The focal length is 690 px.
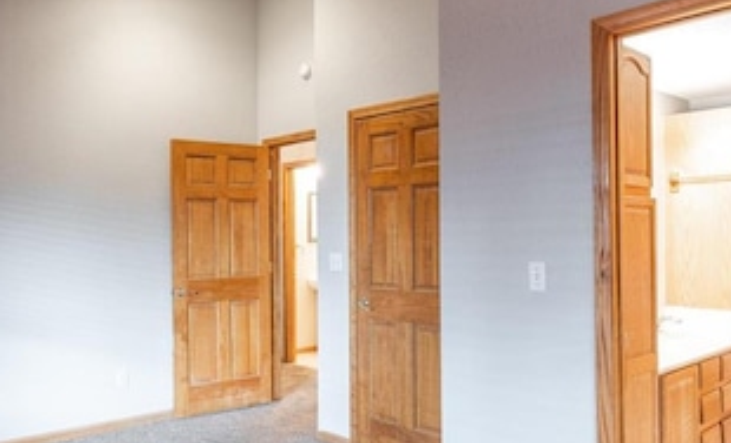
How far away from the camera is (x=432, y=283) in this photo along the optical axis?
3.67 metres

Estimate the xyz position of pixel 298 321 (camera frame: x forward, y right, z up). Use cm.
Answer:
(713, -73, -106)

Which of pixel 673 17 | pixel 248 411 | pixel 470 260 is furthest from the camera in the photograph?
pixel 248 411

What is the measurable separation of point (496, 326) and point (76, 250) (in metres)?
2.75

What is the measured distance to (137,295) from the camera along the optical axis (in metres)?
4.42

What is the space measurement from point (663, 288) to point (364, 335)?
1.99 m

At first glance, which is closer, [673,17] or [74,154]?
[673,17]

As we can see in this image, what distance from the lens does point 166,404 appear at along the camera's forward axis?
4523 mm

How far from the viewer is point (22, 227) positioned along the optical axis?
391 centimetres

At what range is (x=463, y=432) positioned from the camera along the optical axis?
9.18 feet

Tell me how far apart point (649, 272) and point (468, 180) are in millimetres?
766

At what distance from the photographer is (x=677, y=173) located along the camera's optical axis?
15.2 feet

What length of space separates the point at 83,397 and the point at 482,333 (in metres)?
2.73

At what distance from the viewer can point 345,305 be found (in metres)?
4.13

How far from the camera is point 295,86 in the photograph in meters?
4.81

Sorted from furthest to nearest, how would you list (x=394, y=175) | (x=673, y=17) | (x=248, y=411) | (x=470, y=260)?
(x=248, y=411) → (x=394, y=175) → (x=470, y=260) → (x=673, y=17)

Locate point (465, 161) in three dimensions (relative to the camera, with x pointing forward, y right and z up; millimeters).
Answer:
(2808, 383, 231)

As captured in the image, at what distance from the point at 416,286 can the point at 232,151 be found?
1915mm

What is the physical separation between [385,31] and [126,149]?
1.84m

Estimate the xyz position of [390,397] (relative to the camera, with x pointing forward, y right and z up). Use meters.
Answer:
(3.86, 0.13, -1.00)

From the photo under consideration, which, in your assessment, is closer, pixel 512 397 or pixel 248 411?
pixel 512 397

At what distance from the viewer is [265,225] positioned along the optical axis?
201 inches

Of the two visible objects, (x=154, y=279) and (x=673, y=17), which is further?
(x=154, y=279)
